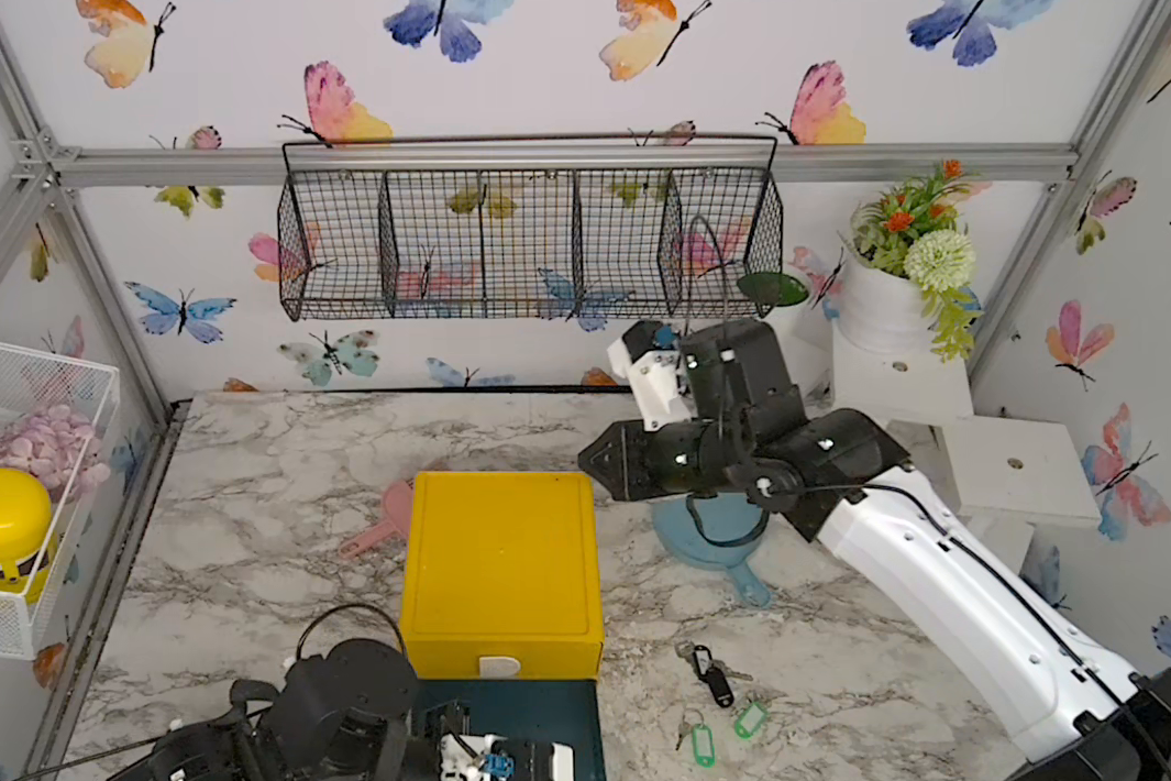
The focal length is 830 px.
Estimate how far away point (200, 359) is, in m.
1.199
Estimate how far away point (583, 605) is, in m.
0.769
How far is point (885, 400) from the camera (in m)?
0.931
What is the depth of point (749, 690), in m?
0.954
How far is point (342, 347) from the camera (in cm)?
121.3
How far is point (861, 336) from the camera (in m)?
0.959
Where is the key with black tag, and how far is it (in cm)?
(718, 678), 95.9 cm
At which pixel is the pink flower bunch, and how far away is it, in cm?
(57, 444), 70.4 cm
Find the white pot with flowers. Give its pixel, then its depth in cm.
(908, 284), 86.7 cm
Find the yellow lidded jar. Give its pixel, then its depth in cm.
(0, 523), 64.2 cm
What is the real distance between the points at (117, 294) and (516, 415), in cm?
56.6
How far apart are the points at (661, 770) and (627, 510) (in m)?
0.357
